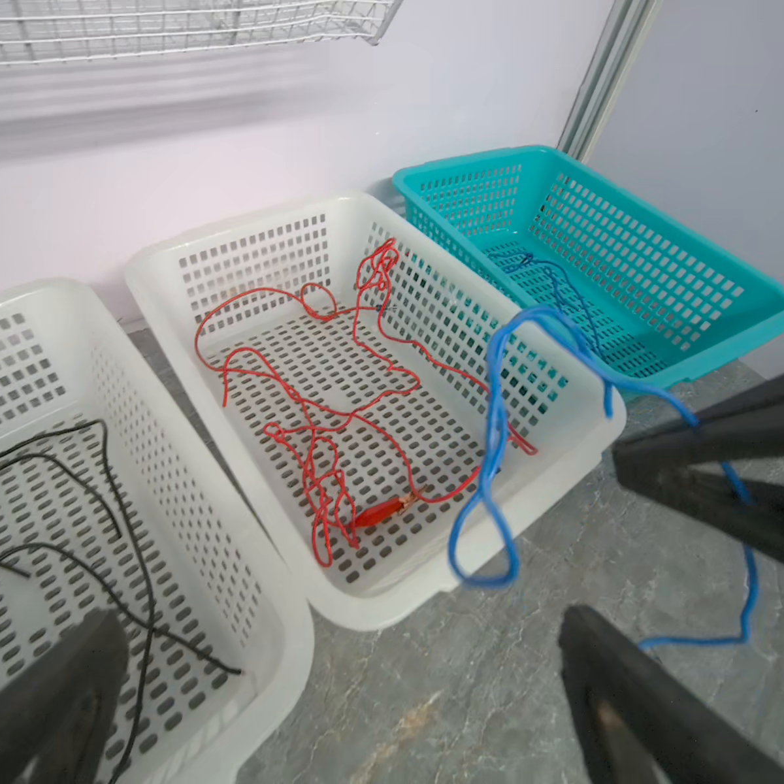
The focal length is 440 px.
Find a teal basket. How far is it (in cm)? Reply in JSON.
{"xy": [649, 272], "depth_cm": 50.8}
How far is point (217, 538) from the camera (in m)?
0.267
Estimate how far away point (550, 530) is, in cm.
36.4
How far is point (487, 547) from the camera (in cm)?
24.4
